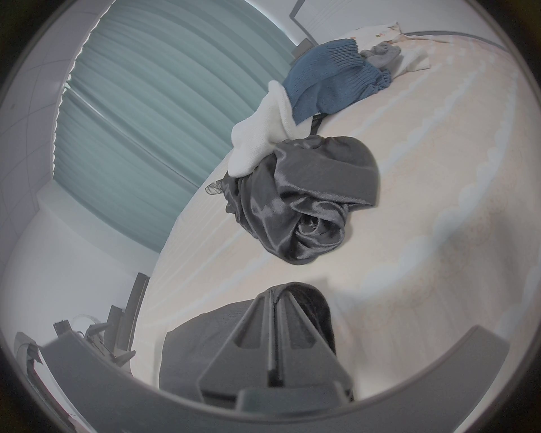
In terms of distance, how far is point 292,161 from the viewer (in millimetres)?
124

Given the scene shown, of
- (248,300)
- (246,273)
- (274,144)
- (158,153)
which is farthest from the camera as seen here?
(158,153)

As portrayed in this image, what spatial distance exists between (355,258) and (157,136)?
1773 millimetres

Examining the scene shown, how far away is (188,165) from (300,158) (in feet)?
5.309

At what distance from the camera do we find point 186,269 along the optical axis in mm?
343

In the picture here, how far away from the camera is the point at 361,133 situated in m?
0.150

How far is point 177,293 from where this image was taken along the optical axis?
0.306 metres

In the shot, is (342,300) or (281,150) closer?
(342,300)

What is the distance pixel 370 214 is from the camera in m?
0.100

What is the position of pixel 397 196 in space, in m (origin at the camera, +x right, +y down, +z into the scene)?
(0.098, -0.016, 0.089)

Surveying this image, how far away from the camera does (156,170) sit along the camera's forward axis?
1327 millimetres

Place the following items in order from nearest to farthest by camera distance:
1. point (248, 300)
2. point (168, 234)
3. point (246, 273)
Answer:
point (248, 300), point (246, 273), point (168, 234)

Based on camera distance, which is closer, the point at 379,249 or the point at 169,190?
the point at 379,249

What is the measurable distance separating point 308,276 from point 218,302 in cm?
13.7

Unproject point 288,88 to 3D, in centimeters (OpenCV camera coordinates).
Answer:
(2.7, -18.8, 17.0)

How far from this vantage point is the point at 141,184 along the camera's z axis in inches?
54.45

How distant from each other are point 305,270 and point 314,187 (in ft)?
0.222

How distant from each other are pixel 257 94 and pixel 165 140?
3.268 ft

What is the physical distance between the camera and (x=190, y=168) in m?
1.410

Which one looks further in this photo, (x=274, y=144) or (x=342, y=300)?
(x=274, y=144)

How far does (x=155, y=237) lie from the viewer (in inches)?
75.75

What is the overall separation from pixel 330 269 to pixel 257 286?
0.079m

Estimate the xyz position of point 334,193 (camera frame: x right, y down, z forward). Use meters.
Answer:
(0.048, -0.017, 0.102)
